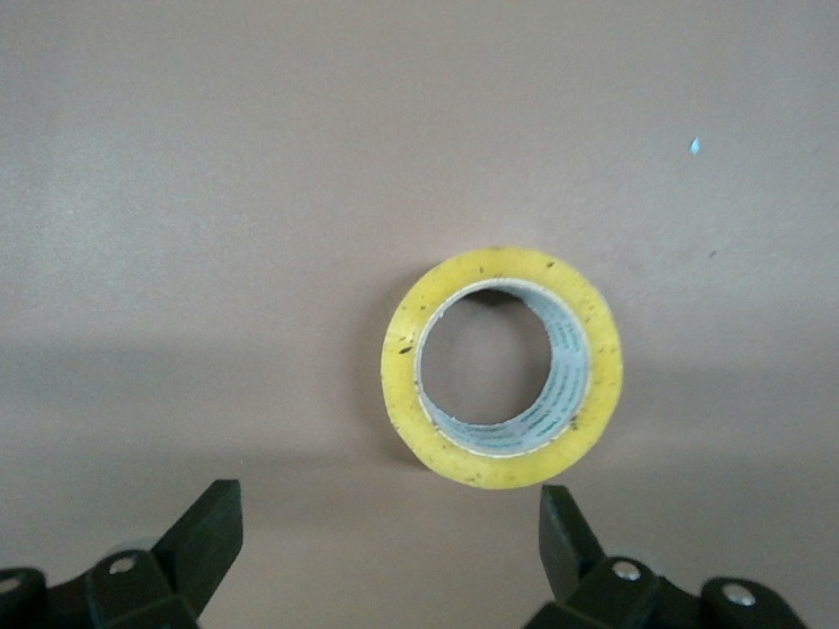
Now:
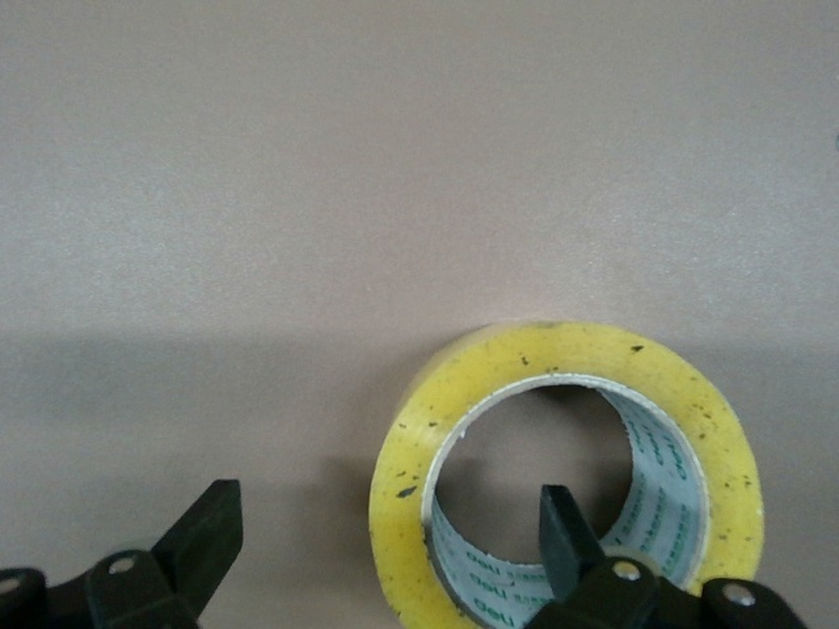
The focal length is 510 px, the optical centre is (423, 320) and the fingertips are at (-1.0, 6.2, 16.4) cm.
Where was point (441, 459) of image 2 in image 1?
[427, 332]
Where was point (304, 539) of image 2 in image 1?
[325, 404]
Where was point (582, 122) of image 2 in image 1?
[525, 123]
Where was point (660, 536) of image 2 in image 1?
[563, 393]
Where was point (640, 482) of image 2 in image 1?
[555, 367]
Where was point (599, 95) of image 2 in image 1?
[537, 105]
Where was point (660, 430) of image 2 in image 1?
[564, 320]
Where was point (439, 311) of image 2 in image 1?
[424, 248]
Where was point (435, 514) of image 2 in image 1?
[420, 375]
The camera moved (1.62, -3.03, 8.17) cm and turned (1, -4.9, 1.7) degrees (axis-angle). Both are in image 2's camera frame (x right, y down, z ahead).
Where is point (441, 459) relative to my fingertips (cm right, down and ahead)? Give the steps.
Same point in image 1: (427, 332)
Lens distortion: small
With the camera's turn undone = (427, 332) rotated by (-1, 4.9, -1.7) degrees = (471, 340)
Disparity in y = 340 - 459 = -119 px
Pixels from centre = 340 - 320 = 20 px
Depth = (focal length * move down - pixels from centre * move ahead) / disparity = (510 * (-3.03) - 20 * 8.17) / (-119) = (-1545.3 - 163.4) / (-119) = -1708.7 / (-119) = 14.4 cm
Right of the camera = (x - centre x) * depth / focal length = (441 - 423) * 14.4 / 510 = 0.5 cm
Down from the camera = (y - centre y) * depth / focal length = (459 - 320) * 14.4 / 510 = 3.9 cm
Offset = (right, down, depth) - fingertips = (0.5, 3.9, 14.4) - (-1.0, 6.2, 16.4) = (1.5, -2.3, -2.0) cm
Is that point where the fingertips would close? no
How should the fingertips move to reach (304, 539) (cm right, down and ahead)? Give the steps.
Same point in image 1: (325, 404)
Lens distortion: small
With the camera's turn undone = (325, 404) rotated by (-1, 4.9, -1.7) degrees = (372, 414)
Disparity in y = 414 - 539 = -125 px
Pixels from centre = 414 - 320 = 94 px
Depth = (focal length * move down - pixels from centre * move ahead) / disparity = (510 * (-3.03) - 94 * 8.17) / (-125) = (-1545.3 - 767.98) / (-125) = -2313.28 / (-125) = 18.5 cm
Right of the camera = (x - centre x) * depth / focal length = (304 - 423) * 18.5 / 510 = -4.3 cm
Down from the camera = (y - centre y) * depth / focal length = (539 - 320) * 18.5 / 510 = 7.9 cm
Offset = (right, down, depth) - fingertips = (-4.3, 7.9, 18.5) - (-1.0, 6.2, 16.4) = (-3.3, 1.7, 2.1) cm
Is that point where the fingertips would close? no
